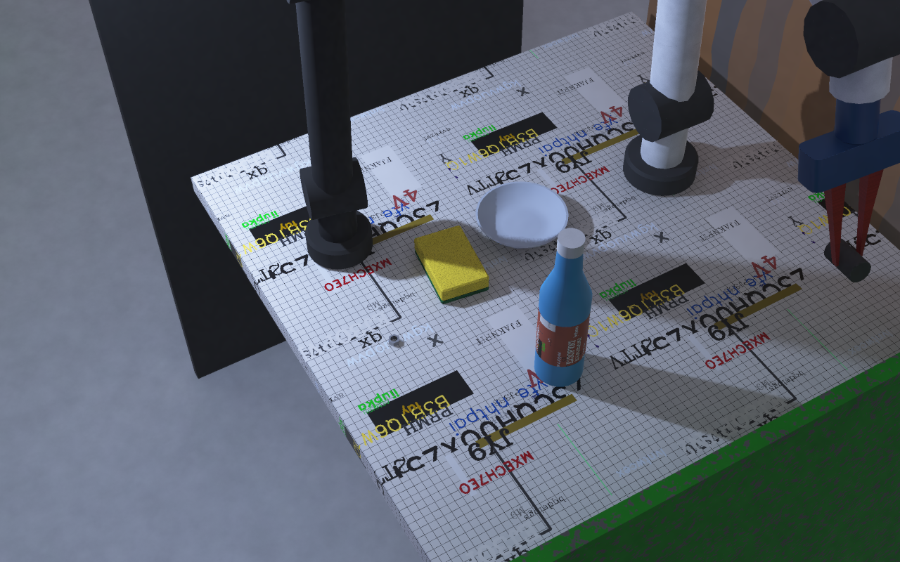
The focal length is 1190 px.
[request] Camera-to-bottle near (564, 314) range? Tell me briefly.
[reply] Roughly 134 cm from the viewpoint.
[request] Need to know if the bowl near (522, 214) is further from the camera than the spot at (885, 8).
[reply] Yes
[request] What's the depth to the sponge near (451, 264)? Tell me briefly.
[reply] I'd estimate 154 cm.
[request] Where along the depth axis is the cylinder near (850, 262), counting from the camera? Tell me briefly.
[reply] It's about 135 cm away.
